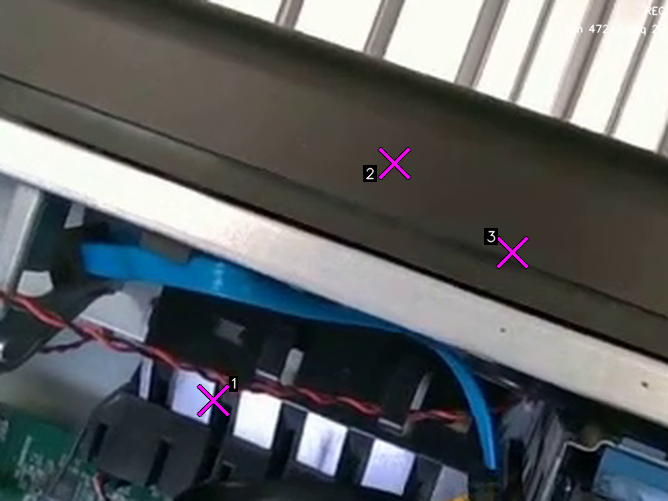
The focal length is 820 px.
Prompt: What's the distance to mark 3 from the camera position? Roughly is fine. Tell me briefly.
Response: Close to 153 mm.

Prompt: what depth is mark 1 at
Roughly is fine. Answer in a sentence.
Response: It's roughly 244 mm from the lens.

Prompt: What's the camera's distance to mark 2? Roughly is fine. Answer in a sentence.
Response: It's 160 mm away.

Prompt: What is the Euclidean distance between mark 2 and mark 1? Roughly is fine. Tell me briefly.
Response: About 114 mm, straight-line.

